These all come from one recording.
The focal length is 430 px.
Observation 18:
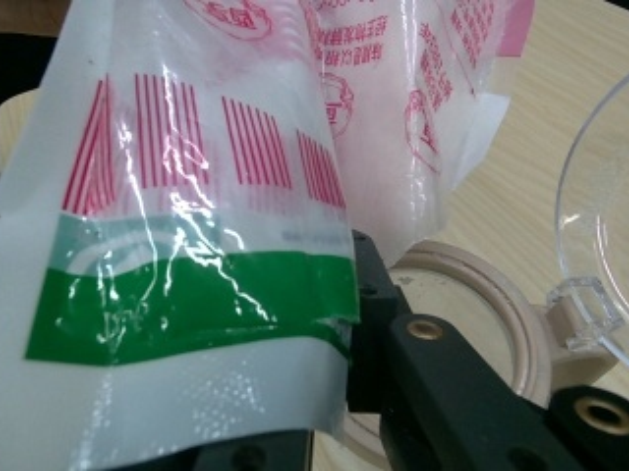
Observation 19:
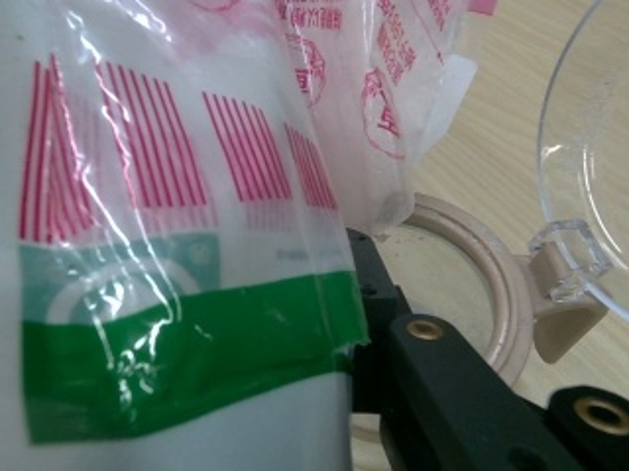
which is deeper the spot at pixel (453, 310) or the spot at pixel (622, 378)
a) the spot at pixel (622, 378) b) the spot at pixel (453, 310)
a
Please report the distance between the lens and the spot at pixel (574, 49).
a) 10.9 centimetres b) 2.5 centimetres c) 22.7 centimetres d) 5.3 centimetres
a
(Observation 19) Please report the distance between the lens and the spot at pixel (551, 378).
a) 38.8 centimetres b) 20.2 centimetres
b
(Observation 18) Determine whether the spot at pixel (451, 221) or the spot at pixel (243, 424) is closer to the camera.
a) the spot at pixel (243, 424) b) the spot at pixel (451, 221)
a
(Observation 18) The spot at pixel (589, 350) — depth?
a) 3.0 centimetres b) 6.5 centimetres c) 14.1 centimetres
c
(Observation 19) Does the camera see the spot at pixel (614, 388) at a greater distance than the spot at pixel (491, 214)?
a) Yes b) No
b
